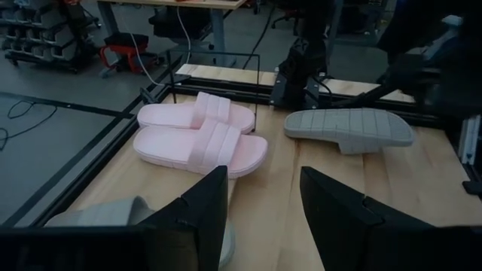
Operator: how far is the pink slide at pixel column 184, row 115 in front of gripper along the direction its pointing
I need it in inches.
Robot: 15.8 in
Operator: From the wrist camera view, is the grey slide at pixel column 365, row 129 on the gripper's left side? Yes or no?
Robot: No
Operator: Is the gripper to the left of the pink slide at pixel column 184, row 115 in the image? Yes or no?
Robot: No
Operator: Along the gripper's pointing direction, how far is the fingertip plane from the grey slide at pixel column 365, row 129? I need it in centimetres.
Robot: 37.0 cm
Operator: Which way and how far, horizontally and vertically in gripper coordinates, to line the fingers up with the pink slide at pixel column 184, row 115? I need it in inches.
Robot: 5.2 in left, 3.0 in down
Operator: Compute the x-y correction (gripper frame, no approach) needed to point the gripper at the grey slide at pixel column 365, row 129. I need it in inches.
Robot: 9.3 in right, 3.7 in down
